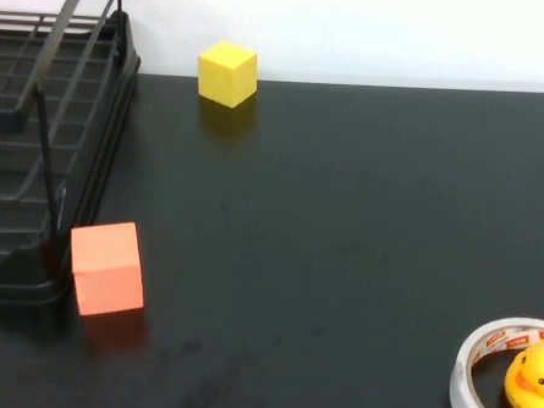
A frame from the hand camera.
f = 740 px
1. Between the small yellow duck at (537,376) and pixel (185,91), which is nearer the lens?
The small yellow duck at (537,376).
2. i need the depth for pixel (190,44)
About 67.4 centimetres.
3. Which is nearer in depth, pixel (149,404) or pixel (406,268)?
Pixel (149,404).
4. Which is farther from the spot the photo was taken from, pixel (478,9) or pixel (235,347)?
Pixel (478,9).
